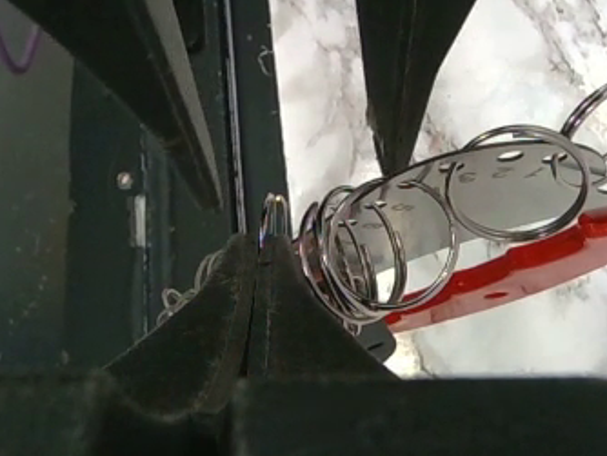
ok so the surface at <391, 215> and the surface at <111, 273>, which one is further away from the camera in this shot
surface at <111, 273>
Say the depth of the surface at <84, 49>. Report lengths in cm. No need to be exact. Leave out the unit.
11
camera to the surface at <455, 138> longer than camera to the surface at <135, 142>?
nope
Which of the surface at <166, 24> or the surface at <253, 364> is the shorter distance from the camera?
surface at <253, 364>
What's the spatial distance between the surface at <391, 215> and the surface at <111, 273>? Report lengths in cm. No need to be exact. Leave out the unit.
36
